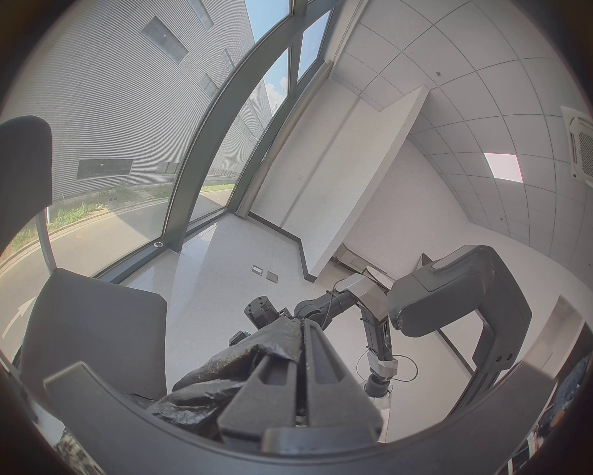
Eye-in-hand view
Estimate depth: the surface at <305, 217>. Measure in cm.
288.1
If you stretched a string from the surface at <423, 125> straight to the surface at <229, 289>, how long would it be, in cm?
362.6
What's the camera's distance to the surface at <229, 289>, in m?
1.102
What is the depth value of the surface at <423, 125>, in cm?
190.4
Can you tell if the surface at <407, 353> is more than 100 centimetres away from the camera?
Yep.
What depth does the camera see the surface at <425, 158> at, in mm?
2619
